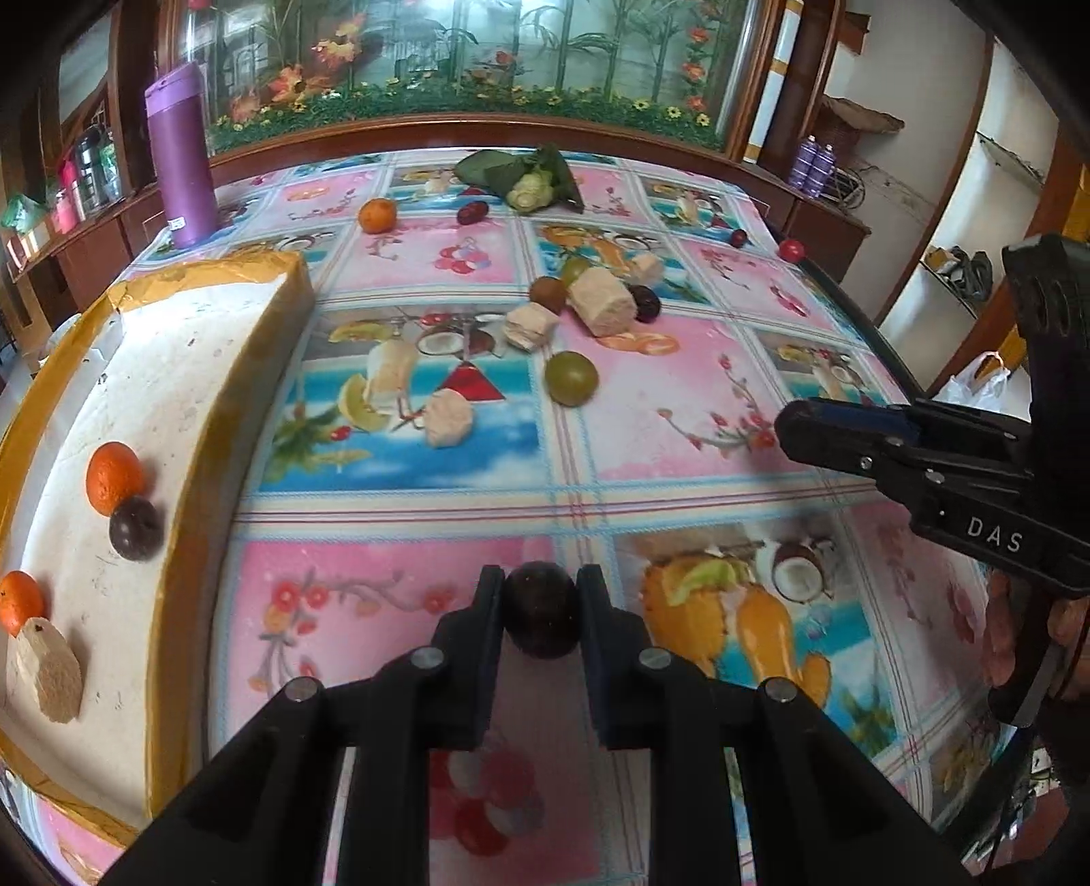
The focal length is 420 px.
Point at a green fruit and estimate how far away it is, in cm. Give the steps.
Pixel: (569, 373)
Opposite edges: (544, 379), (598, 379)
Size in the image = 598 - 544 = 54 px
Actual size: about 2.4 cm
Distance = focal length * actual size / size in the image = 420 * 2.4 / 54 = 18.7 cm
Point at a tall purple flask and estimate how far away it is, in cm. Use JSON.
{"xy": [800, 158], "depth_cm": 87.9}
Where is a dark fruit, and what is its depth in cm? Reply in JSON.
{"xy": [539, 598], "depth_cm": 10.5}
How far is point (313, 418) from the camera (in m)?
0.172
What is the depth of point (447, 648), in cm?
7.9
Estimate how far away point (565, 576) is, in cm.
11.3
